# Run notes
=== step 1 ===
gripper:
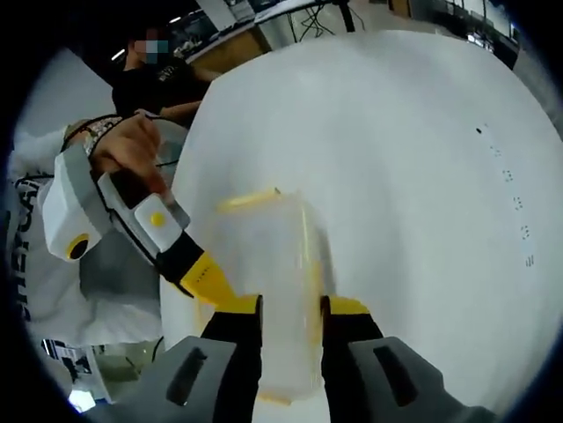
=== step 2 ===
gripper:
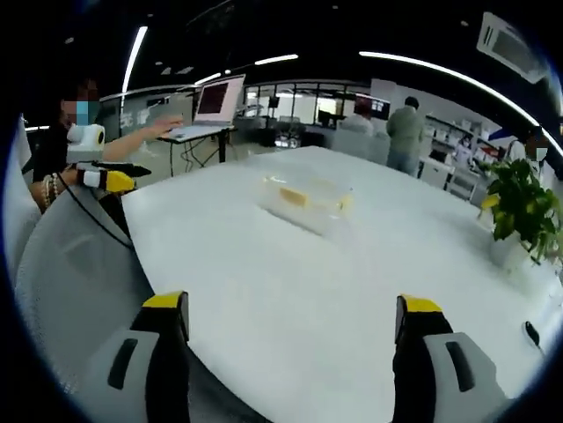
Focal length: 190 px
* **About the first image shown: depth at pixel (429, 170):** 17.6 centimeters.
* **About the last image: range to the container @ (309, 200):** 33.6 centimeters.
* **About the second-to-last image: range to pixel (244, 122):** 32.6 centimeters.
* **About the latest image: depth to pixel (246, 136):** 514.7 centimeters.
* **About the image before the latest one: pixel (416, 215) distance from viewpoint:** 17.0 centimeters.
